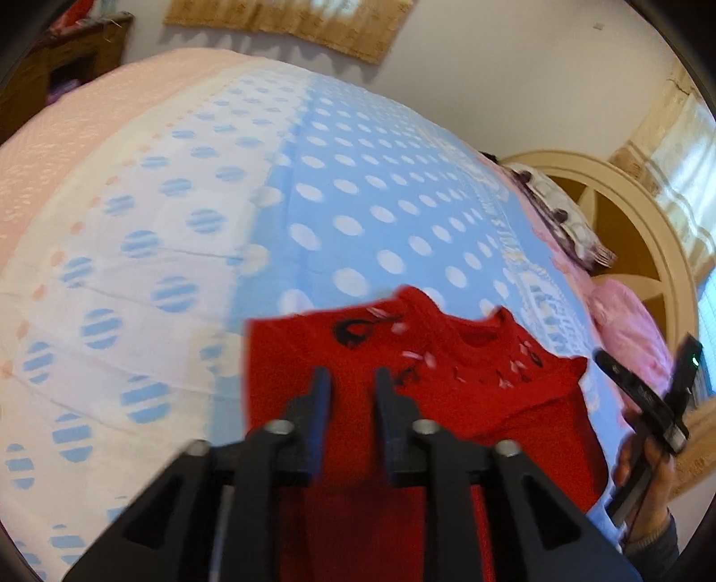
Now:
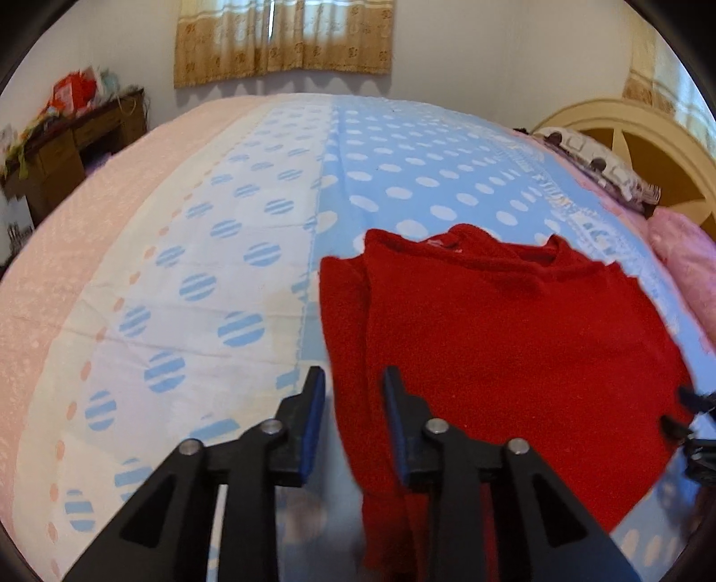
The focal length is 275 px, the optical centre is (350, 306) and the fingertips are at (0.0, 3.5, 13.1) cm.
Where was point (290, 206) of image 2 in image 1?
[218, 224]
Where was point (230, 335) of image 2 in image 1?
[134, 407]
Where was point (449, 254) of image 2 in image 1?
[389, 330]
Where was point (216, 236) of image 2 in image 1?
[128, 253]
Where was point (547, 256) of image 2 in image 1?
[488, 335]
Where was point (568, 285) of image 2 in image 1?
[504, 373]
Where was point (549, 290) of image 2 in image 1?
[484, 381]
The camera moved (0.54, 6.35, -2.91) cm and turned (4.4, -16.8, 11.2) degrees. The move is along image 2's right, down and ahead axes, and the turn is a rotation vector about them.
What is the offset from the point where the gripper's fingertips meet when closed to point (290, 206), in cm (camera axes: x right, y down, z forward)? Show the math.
Match in image 1: (218, 224)
Lens distortion: large, but it has little effect on this depth
Without the rotation = (218, 224) rotated by (-4.4, 16.8, -11.2) degrees = (298, 270)
Shift in y = 270 - 206 = 64 px
Pixels from centre = 270 - 306 = -36 px
Depth = (focal length * move down - pixels from centre * move ahead) / shift = (275 * 6.35 - (-36) * (-2.91)) / 64 = (1746.25 - 104.76) / 64 = 1641.49 / 64 = 25.6 cm
Right of the camera ~ -6.0 cm
Down from the camera ~ -9.9 cm
From the fingertips = (right, down, depth) - fingertips = (-6.0, -9.9, 25.6) - (0.0, 3.5, 13.1) = (-6.0, -13.4, 12.5) cm
Is that point where the fingertips would close? no
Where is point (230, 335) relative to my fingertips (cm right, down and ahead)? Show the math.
Match in image 1: (134, 407)
Lens distortion: too large to triangulate
Estimated depth ~ 15.7 cm
Right of the camera ~ -7.4 cm
Down from the camera ~ 1.8 cm
From the fingertips = (right, down, depth) - fingertips = (-7.4, 1.8, 15.7) - (0.0, 3.5, 13.1) = (-7.4, -1.7, 2.6) cm
Is that point where the fingertips would close? no
